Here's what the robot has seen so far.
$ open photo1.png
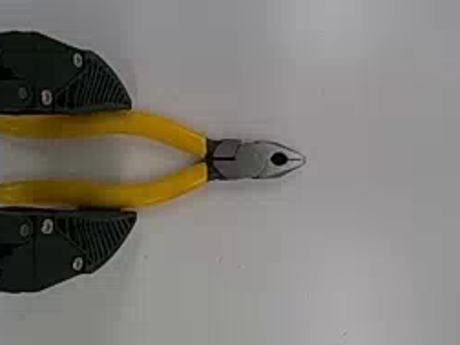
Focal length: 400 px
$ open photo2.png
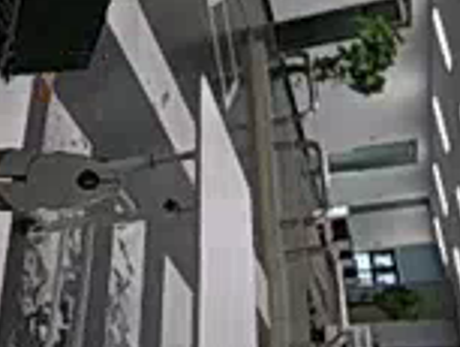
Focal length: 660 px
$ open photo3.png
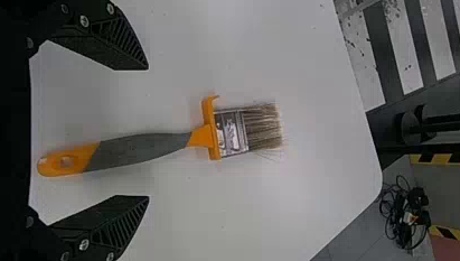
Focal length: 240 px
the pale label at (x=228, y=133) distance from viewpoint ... 251 millimetres.
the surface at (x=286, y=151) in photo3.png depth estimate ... 311 millimetres.
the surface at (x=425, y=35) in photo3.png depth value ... 2360 millimetres.
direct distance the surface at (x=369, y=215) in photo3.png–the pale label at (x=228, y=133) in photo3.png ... 1819 millimetres.
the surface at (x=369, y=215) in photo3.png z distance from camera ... 1666 millimetres.
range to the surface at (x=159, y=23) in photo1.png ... 214 millimetres.
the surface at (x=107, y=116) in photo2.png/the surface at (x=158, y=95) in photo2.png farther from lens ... The surface at (x=158, y=95) in photo2.png.
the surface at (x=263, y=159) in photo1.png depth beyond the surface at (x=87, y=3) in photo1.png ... 31 millimetres.
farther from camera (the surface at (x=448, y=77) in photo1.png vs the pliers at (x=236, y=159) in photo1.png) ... The surface at (x=448, y=77) in photo1.png.
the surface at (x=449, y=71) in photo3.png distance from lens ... 2582 millimetres.
